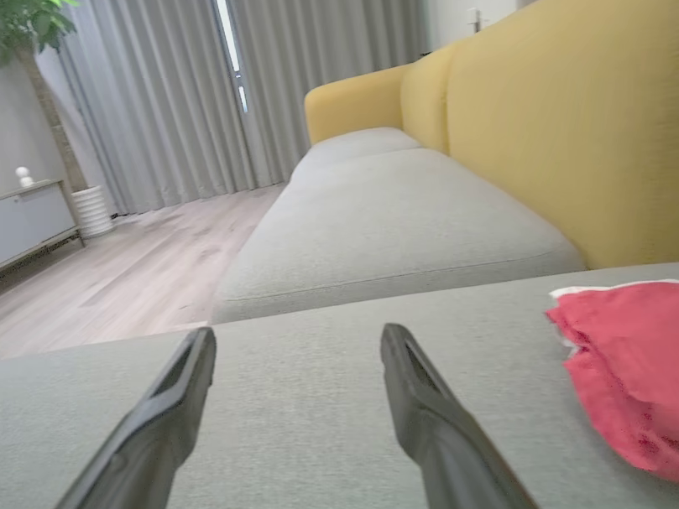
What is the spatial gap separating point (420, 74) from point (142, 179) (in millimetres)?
2813

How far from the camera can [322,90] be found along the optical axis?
2774 millimetres

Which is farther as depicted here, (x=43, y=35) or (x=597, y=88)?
(x=43, y=35)

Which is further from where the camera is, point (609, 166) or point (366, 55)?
point (366, 55)

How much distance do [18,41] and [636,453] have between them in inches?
148.82

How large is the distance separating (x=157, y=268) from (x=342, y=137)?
1.270 metres

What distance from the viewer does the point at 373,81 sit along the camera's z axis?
8.787 feet

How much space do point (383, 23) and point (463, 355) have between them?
11.621 feet

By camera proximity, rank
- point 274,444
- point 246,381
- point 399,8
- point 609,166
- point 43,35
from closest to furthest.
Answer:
point 274,444 < point 246,381 < point 609,166 < point 43,35 < point 399,8

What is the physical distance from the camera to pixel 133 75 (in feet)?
11.375

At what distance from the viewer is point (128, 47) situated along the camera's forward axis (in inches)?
133.84

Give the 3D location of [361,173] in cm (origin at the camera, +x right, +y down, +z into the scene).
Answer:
(5.7, -22.0, 119.7)

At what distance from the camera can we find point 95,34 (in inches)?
132.33

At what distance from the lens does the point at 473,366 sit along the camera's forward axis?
300 millimetres

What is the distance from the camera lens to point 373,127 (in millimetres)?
2718

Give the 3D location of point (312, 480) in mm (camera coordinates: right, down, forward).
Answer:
(-14, 127, 218)

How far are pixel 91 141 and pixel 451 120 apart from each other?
339.6 cm

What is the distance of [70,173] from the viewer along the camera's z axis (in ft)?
9.791

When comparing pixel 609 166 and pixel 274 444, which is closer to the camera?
pixel 274 444

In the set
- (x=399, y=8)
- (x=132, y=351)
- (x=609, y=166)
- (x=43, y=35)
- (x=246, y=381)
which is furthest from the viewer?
(x=399, y=8)

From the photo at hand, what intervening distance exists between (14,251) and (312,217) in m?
2.250

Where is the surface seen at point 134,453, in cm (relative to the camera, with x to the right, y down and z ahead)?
(-3.4, 3.3, 6.2)

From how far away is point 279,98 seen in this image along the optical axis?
11.571ft
